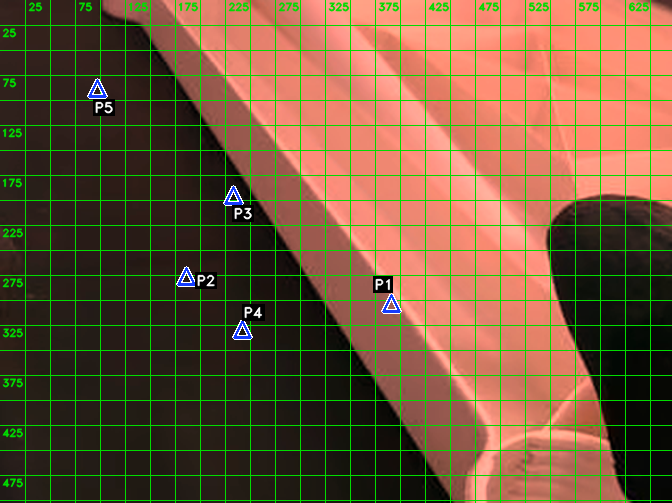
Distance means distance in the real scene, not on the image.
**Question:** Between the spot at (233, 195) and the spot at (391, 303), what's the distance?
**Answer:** Around 124 millimetres

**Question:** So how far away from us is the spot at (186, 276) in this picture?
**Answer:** Around 309 millimetres

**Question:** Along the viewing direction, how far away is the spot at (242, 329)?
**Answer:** Around 288 millimetres

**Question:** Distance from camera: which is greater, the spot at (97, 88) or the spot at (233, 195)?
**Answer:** The spot at (97, 88)

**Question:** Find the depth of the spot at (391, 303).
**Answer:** Around 255 millimetres

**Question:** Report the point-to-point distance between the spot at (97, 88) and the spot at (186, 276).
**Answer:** Around 170 millimetres

